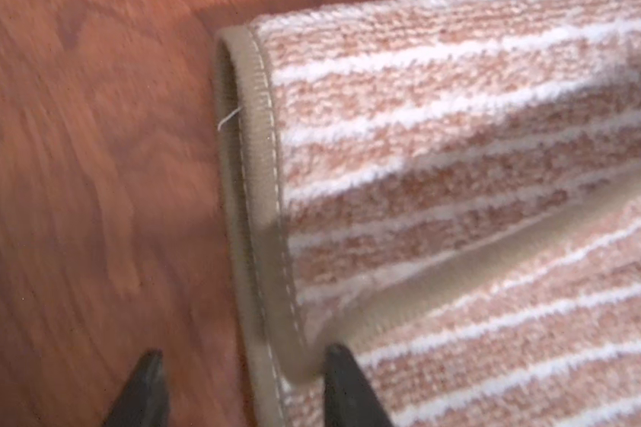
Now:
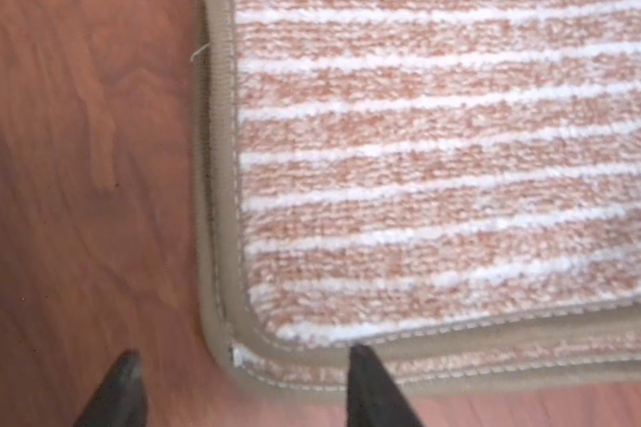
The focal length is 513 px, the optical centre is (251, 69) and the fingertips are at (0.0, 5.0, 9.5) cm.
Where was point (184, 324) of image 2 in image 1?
out of view
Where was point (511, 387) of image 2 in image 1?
out of view
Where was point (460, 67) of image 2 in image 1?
[535, 101]
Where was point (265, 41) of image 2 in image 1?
[311, 104]
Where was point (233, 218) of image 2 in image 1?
[287, 316]
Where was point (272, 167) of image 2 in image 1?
[326, 249]
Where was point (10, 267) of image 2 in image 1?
[13, 408]
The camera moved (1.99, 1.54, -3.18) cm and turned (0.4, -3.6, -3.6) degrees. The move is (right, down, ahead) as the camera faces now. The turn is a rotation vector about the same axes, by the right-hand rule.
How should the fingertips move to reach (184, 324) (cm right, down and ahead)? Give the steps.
Match in image 1: out of view, so can't triangulate
Depth by eye ≈ 15.3 cm
Right of the camera ≈ -2.0 cm
Down from the camera ≈ 7.1 cm
Offset = (right, down, depth) − fingertips = (-2.0, 7.1, 15.3) − (0.0, 5.0, 9.5) = (-2.0, 2.1, 5.8) cm
Between the fingers? no
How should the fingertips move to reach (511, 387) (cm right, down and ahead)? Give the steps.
Match in image 1: out of view, so can't triangulate
Depth by eye ≈ 15.0 cm
Right of the camera ≈ 7.6 cm
Down from the camera ≈ 8.7 cm
Offset = (right, down, depth) − fingertips = (7.6, 8.7, 15.0) − (0.0, 5.0, 9.5) = (7.6, 3.7, 5.5) cm
Between the fingers? no
